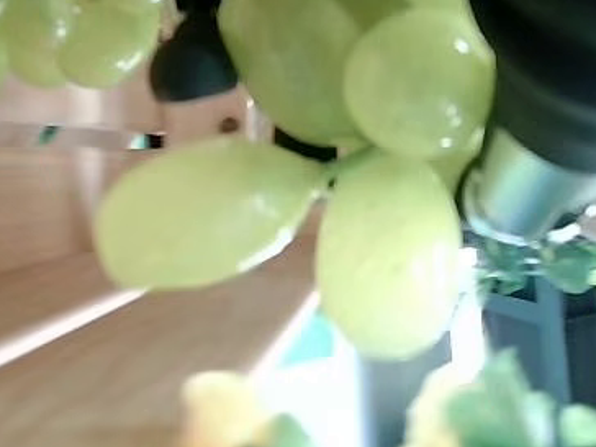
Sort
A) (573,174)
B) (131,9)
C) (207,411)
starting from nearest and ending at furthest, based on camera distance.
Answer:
(573,174) → (207,411) → (131,9)

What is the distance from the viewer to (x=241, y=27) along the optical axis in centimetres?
11.2

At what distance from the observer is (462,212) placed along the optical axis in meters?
0.118

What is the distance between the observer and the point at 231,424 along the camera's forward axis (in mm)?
101

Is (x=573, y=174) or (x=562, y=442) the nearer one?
(x=573, y=174)

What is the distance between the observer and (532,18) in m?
0.057

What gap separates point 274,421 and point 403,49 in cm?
7.3

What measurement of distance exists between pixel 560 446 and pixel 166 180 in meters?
0.107

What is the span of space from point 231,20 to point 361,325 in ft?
0.236

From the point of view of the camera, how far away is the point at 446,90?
0.294 feet

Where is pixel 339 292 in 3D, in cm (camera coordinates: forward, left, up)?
(11.1, -0.9, -1.5)

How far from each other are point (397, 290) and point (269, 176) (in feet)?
0.120

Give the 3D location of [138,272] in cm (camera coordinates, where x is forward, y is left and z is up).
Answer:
(11.5, 3.3, -1.0)

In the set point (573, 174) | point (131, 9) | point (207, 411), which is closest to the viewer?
point (573, 174)

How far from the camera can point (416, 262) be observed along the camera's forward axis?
0.344ft

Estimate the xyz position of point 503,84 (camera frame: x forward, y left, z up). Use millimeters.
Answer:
(73, -31, 21)

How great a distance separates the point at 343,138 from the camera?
0.113 metres

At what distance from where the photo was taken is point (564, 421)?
0.123 m

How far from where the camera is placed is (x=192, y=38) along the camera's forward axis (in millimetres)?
119

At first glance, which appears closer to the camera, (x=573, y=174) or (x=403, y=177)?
(x=573, y=174)

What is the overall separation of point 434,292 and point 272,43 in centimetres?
6.3
